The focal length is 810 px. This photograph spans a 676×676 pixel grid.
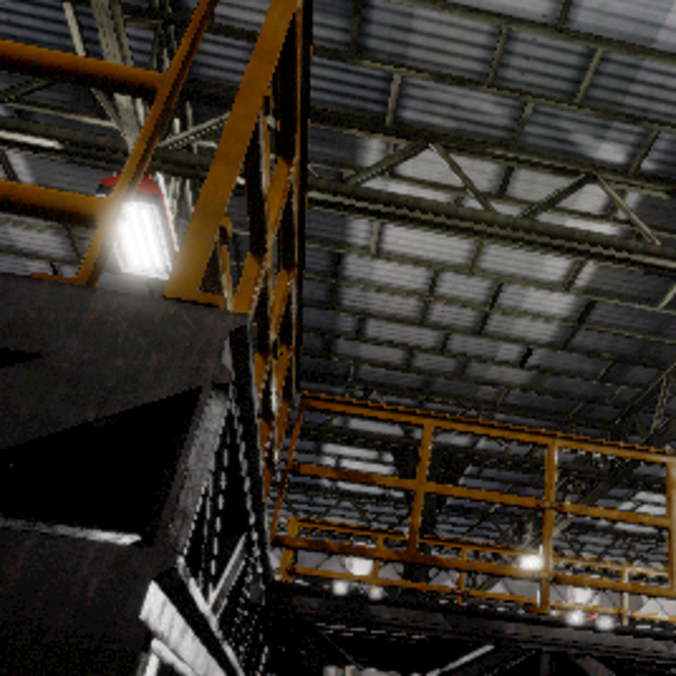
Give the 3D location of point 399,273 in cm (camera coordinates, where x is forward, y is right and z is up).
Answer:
(1194, 96, 99)

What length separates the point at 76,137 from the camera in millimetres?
8592

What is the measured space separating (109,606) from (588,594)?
1183 inches

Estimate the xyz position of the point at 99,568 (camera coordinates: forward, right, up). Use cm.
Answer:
(200, -49, -48)

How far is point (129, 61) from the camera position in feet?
24.4

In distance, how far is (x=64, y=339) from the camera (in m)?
2.22

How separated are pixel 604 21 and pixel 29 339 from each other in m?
6.41

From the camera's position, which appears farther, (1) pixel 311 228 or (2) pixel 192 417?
(1) pixel 311 228

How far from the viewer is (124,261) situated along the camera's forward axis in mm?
9873

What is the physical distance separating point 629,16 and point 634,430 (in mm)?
10453

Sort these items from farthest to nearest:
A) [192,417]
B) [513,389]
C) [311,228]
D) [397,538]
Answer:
[513,389] > [311,228] > [397,538] > [192,417]

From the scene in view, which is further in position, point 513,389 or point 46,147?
point 513,389

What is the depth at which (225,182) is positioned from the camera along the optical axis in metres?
2.43

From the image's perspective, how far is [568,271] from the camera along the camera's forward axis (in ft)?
36.0

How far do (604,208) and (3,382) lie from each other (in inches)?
337

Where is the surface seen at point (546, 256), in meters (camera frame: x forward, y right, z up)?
(10.74, 2.87, 1.14)

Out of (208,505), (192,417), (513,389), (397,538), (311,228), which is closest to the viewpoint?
(192,417)

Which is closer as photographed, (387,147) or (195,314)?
(195,314)

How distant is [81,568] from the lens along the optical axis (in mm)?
2005

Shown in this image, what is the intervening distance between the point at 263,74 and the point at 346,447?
17.3 metres

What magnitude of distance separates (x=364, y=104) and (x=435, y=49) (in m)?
1.23

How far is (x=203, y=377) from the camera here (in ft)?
7.18

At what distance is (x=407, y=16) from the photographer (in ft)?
24.4
